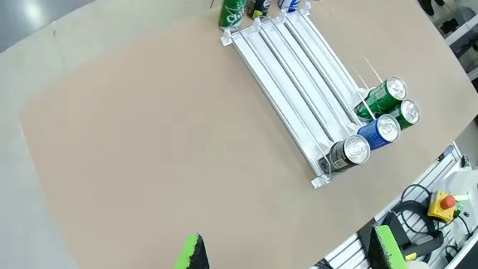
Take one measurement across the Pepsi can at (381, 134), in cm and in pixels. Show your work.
Actual size ≈ 4.8 cm
Edges: (374, 120), (387, 144)
Apparent size = √((387 − 374)² + (144 − 120)²) = 27 px
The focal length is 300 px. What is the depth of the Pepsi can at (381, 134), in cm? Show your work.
Depth = focal length × actual size ÷ apparent size = 300 × 4.8 ÷ 27 = 53.3 cm
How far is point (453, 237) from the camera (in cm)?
84.0
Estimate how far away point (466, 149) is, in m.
1.954
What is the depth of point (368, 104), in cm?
60.1
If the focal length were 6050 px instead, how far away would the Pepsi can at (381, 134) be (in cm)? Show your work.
Depth = focal length × actual size ÷ apparent size = 6050 × 4.8 ÷ 27 = 1075.6 cm
